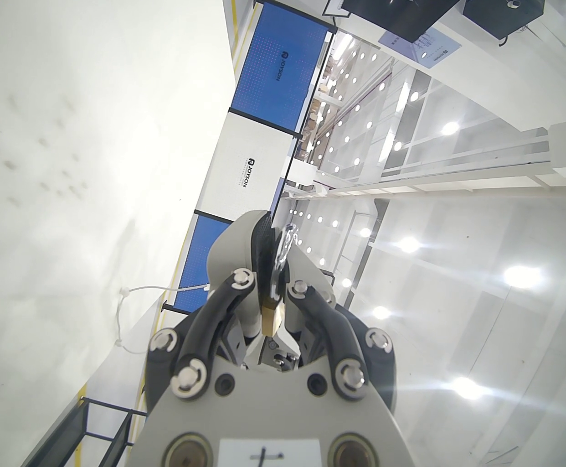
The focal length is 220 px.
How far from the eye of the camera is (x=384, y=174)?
28.044 feet

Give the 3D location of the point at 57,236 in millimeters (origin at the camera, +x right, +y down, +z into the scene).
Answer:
(-180, 2, 158)

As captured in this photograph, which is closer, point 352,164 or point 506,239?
point 506,239

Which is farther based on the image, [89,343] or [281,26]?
[281,26]

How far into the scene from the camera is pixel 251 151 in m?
2.953

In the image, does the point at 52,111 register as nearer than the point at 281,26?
Yes

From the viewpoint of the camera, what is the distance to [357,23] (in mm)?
2540

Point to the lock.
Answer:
(270,321)

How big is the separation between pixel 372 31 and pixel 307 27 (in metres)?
0.818

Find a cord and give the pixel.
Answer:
(149, 288)

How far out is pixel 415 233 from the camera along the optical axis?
7470mm

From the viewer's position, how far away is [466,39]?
88.76 inches

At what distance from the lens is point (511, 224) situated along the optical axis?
5.279 meters

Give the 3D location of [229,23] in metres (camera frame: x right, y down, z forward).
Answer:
(-0.545, -2.148, 2.092)

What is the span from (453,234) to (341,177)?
14.742ft

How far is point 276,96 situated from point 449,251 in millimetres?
6671

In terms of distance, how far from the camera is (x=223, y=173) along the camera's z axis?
2990mm

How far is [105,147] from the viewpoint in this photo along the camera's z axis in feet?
0.587

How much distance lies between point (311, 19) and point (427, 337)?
25.757 feet
